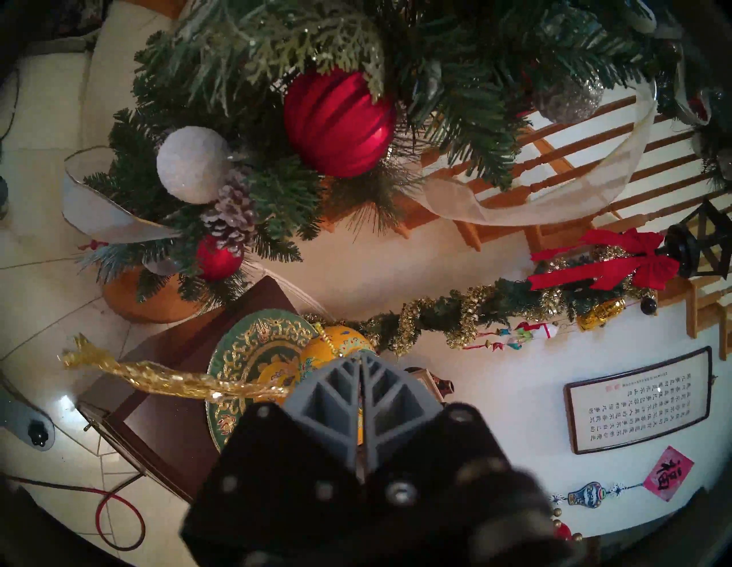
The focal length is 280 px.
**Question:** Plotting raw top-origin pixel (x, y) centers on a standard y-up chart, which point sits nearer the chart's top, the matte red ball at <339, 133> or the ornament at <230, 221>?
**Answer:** the ornament

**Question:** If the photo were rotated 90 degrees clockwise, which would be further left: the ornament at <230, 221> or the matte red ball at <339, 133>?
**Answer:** the ornament

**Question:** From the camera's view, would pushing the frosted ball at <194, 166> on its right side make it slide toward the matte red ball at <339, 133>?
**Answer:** no

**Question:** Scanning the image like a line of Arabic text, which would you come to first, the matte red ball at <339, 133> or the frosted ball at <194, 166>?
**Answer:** the matte red ball

